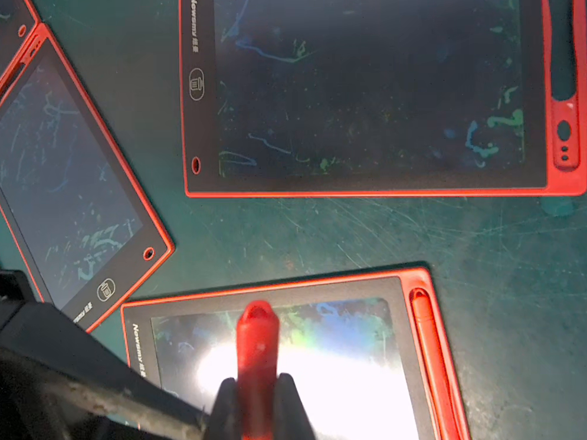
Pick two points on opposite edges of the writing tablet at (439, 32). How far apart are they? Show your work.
Real size ~ 22.8 cm
Endpoints: (180, 40), (584, 29)
Apparent size = sqrt((584 - 180)**2 + (40 - 29)**2) = 404 px
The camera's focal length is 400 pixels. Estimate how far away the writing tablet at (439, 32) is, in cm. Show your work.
Distance from the camera = focal length * real size / apparent size = 400 * 22.8 / 404 = 22.6 cm
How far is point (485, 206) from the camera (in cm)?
20.3
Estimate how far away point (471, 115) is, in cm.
20.5
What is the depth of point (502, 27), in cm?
19.8
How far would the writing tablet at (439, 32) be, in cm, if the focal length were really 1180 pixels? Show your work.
Distance from the camera = focal length * real size / apparent size = 1180 * 22.8 / 404 = 66.6 cm
